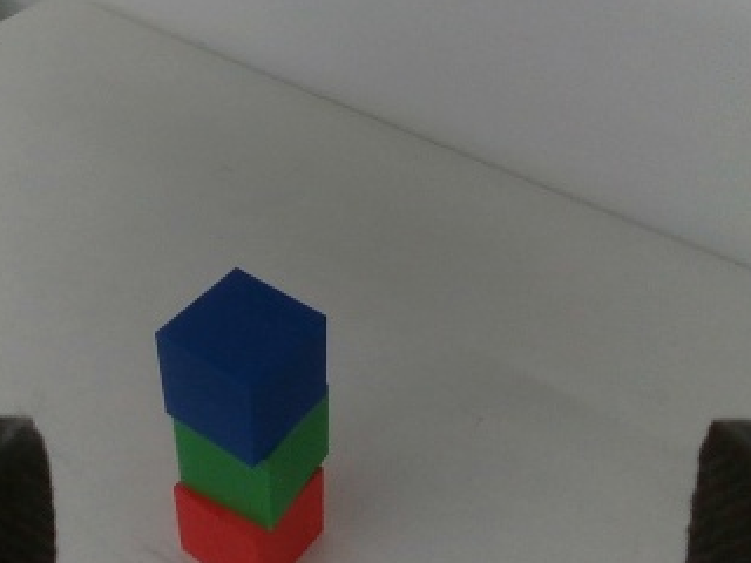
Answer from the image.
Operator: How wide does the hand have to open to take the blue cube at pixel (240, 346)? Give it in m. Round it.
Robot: 0.07 m
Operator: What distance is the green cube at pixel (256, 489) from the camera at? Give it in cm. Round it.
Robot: 45 cm
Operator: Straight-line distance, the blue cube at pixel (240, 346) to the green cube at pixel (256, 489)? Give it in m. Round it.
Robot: 0.07 m
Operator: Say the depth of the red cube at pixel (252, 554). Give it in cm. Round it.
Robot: 48 cm
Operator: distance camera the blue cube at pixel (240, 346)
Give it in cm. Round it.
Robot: 42 cm
